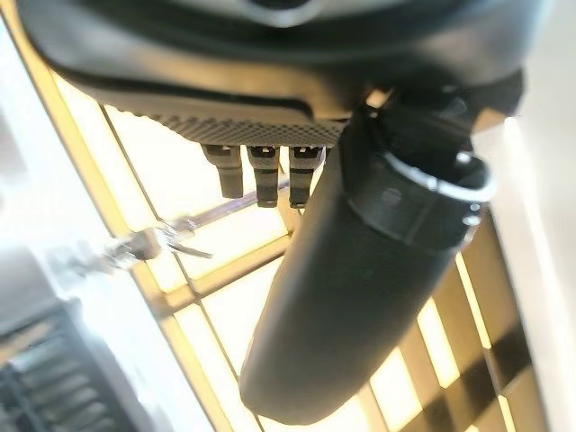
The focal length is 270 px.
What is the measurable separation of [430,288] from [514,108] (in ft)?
0.128

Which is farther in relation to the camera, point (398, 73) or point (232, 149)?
point (232, 149)

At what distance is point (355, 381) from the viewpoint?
7.4 cm

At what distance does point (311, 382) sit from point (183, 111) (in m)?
0.075

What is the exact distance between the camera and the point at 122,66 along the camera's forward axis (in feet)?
0.163

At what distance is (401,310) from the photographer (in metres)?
0.061

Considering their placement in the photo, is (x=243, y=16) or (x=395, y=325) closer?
(x=243, y=16)

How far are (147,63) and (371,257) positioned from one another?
0.179 ft

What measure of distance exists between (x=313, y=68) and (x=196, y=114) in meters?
0.035

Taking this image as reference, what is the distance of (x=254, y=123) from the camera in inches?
2.93

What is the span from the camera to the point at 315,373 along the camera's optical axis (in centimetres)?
7.0

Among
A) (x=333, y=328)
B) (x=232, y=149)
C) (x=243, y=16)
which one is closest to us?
(x=243, y=16)

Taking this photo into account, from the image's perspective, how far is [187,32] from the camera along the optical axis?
0.142 feet

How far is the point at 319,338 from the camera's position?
6.5 cm

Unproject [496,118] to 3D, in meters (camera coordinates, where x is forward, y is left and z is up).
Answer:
(0.052, -0.037, 0.021)

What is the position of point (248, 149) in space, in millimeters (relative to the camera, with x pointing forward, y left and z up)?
(128, 25, 36)

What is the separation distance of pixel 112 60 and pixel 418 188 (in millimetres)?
59

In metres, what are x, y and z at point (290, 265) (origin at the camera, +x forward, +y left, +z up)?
(0.066, 0.003, -0.009)

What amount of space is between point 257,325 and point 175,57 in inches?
2.60

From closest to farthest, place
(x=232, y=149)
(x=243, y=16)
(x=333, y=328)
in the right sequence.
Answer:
(x=243, y=16)
(x=333, y=328)
(x=232, y=149)

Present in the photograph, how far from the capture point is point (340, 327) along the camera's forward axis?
0.204 feet

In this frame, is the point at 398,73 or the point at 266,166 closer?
the point at 398,73

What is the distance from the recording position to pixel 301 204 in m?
0.193
